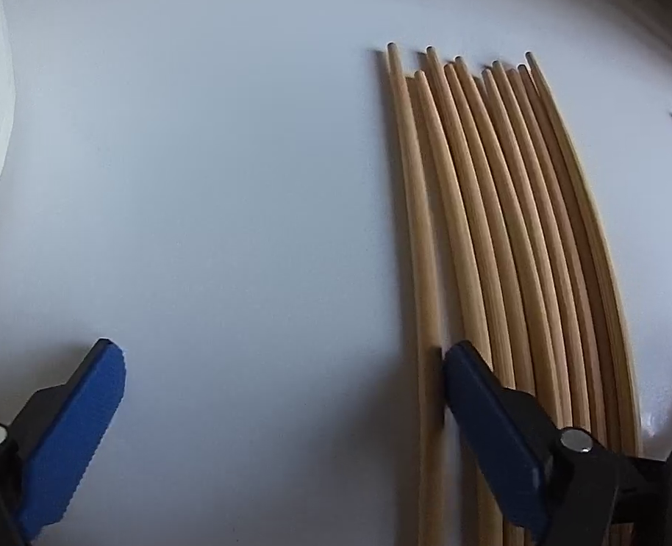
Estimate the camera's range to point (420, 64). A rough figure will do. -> Point (420, 64) sits about 18 cm away.
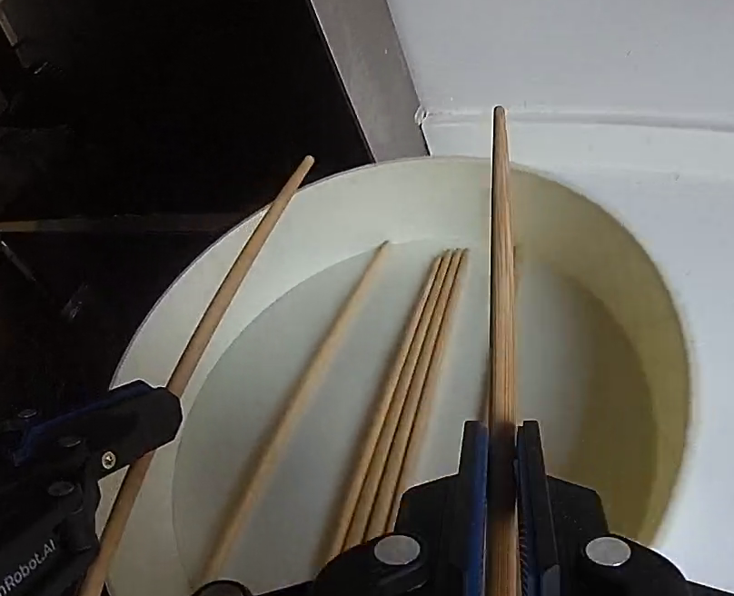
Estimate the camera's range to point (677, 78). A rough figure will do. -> Point (677, 78) sits about 30 cm away.
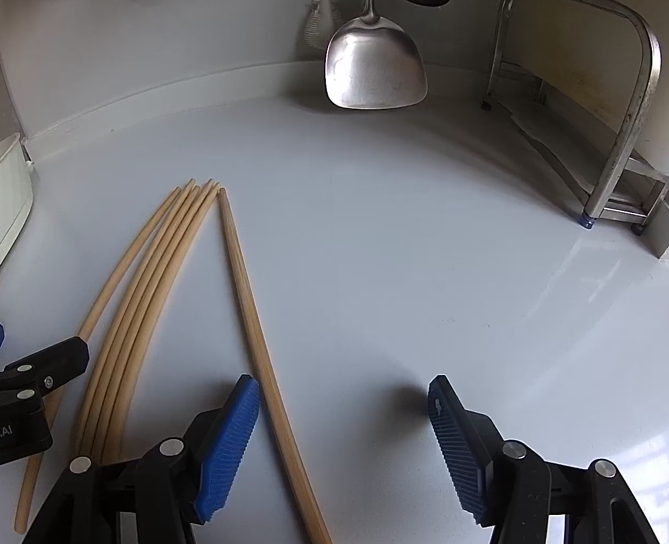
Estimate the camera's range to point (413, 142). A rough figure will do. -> Point (413, 142) sits about 25 cm away.
